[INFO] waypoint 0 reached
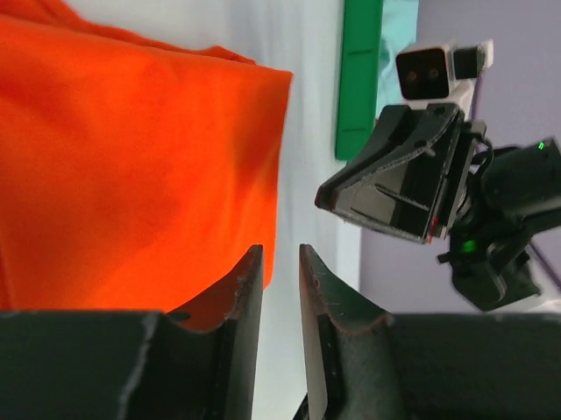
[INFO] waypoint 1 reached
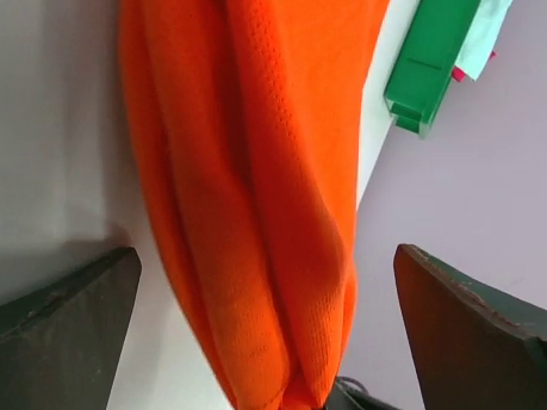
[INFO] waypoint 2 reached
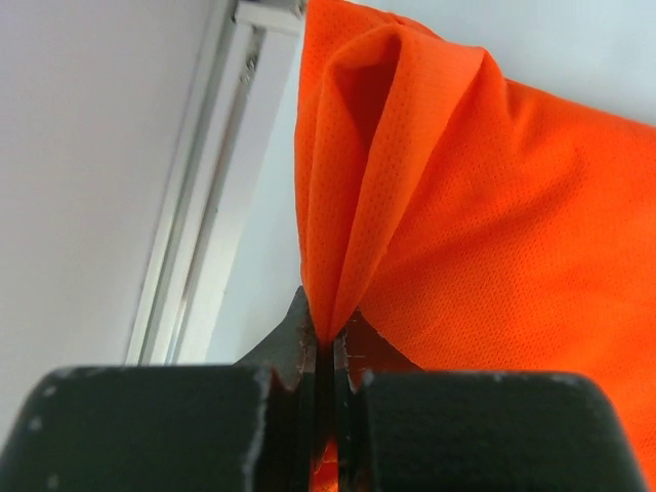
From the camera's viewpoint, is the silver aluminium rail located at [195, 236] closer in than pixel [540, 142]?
no

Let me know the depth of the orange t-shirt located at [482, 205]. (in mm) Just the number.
148

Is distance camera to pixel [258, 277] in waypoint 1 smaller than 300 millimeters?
yes

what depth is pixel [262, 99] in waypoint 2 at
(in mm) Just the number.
223

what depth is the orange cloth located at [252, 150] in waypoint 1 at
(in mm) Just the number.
105

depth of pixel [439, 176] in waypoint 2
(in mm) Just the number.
149

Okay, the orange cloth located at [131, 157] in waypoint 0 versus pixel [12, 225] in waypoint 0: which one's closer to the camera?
pixel [12, 225] in waypoint 0

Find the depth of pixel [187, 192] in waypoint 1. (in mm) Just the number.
107

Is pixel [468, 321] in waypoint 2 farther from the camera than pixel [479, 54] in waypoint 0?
no

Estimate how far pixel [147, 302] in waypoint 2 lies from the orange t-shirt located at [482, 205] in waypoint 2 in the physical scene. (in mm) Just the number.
215

